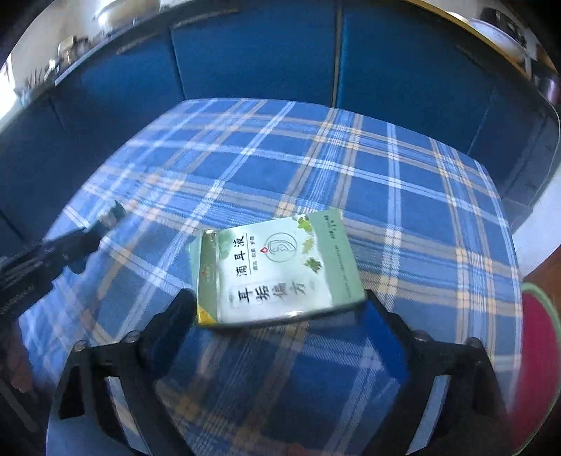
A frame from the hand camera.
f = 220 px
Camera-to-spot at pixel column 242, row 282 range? About 107 mm.
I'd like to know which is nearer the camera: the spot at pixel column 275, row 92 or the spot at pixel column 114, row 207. The spot at pixel column 114, row 207.
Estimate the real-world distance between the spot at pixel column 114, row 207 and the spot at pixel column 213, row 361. About 135 mm.
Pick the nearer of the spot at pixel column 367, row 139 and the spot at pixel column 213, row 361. The spot at pixel column 213, row 361.
